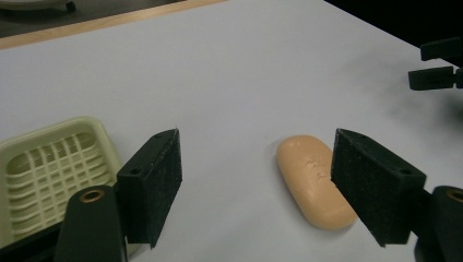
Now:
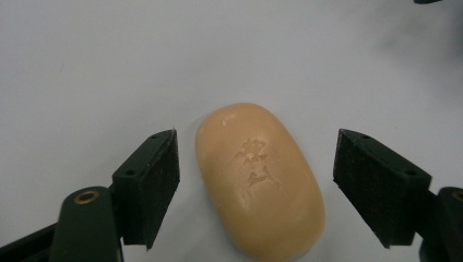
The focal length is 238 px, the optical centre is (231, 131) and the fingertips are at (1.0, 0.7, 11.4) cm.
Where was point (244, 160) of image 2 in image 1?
[312, 165]
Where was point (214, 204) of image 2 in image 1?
[292, 190]
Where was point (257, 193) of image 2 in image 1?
[322, 184]
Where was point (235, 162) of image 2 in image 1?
[307, 166]
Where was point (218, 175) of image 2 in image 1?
[297, 172]
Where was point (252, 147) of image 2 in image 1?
[317, 159]
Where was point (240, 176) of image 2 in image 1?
[311, 173]
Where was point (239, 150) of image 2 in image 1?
[309, 159]
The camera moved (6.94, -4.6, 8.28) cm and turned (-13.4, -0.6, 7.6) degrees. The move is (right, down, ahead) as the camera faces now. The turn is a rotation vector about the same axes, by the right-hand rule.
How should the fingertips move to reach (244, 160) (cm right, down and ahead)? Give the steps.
Same point in image 1: (312, 165)
Lens distortion: small
Corrected for the turn = (312, 165) rotated by (13.4, 0.6, -7.6) degrees = (315, 98)
Disparity in x = 315 − 244 = 71 px
Pixels from centre = 315 − 231 = 84 px
Depth = (focal length × move right − pixels from centre × move ahead) / disparity = (238 × 6.94 − 84 × 8.28) / 71 = (1651.72 − 695.52) / 71 = 956.2 / 71 = 13.5 cm
Right of the camera = (x − centre x) × depth / focal length = (244 − 231) × 13.5 / 238 = 0.7 cm
Down from the camera = (y − centre y) × depth / focal length = (160 − 131) × 13.5 / 238 = 1.6 cm
Offset = (right, down, depth) − fingertips = (0.7, 1.6, 13.5) − (1.0, 0.7, 11.4) = (-0.3, 0.9, 2.1) cm
Would the fingertips close on that exact spot? no
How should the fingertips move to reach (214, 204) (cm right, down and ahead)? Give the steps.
Same point in image 1: (292, 190)
Lens distortion: small
Corrected for the turn = (292, 190) rotated by (13.4, 0.6, -7.6) degrees = (297, 125)
Disparity in x = 297 − 214 = 83 px
Pixels from centre = 297 − 231 = 66 px
Depth = (focal length × move right − pixels from centre × move ahead) / disparity = (238 × 6.94 − 66 × 8.28) / 83 = (1651.72 − 546.48) / 83 = 1105.24 / 83 = 13.3 cm
Right of the camera = (x − centre x) × depth / focal length = (214 − 231) × 13.3 / 238 = -1.0 cm
Down from the camera = (y − centre y) × depth / focal length = (204 − 131) × 13.3 / 238 = 4.1 cm
Offset = (right, down, depth) − fingertips = (-1.0, 4.1, 13.3) − (1.0, 0.7, 11.4) = (-2.0, 3.4, 1.9) cm
Would the fingertips close on that exact spot? no
